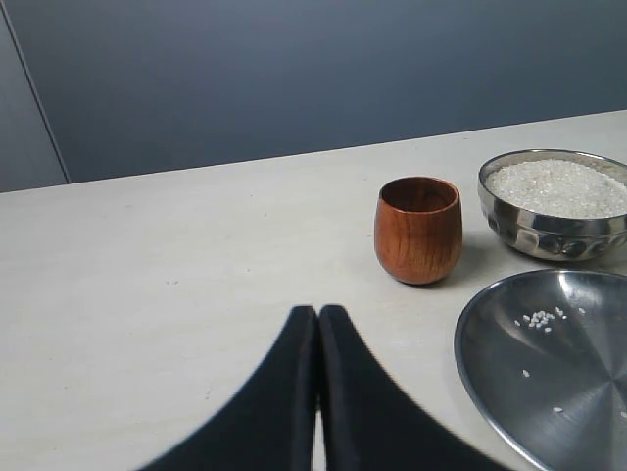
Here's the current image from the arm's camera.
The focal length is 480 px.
> xyz of the cup relative to the camera, in cm, axes x forward, y left, z up.
[37.8, -8.3, -1.2]
